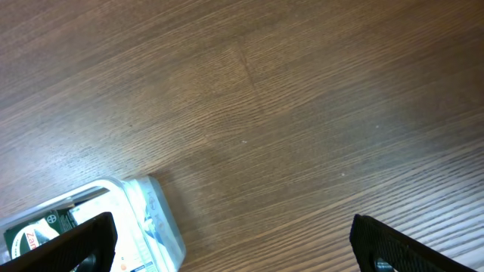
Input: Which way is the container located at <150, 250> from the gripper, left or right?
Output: Left.
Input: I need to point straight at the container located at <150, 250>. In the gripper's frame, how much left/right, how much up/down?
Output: Left by 3.6 inches / down by 5.5 inches.
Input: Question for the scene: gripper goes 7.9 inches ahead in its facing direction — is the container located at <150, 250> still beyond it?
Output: No.
